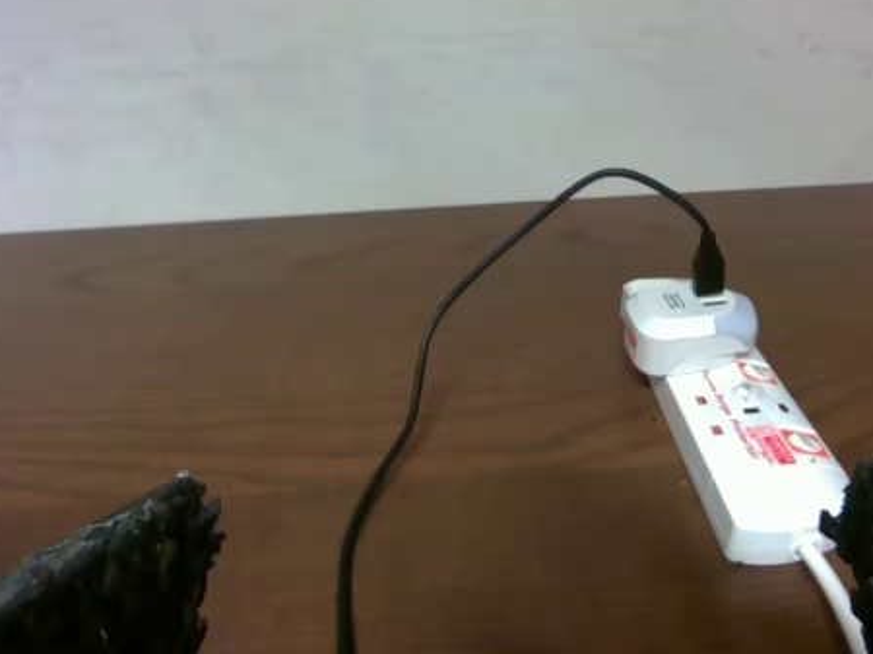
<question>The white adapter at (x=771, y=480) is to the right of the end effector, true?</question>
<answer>yes</answer>
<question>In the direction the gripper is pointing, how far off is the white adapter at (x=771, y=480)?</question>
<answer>Still 152 mm.</answer>
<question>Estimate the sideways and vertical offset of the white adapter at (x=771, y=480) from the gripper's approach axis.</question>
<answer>It's 117 mm to the right and 118 mm down.</answer>
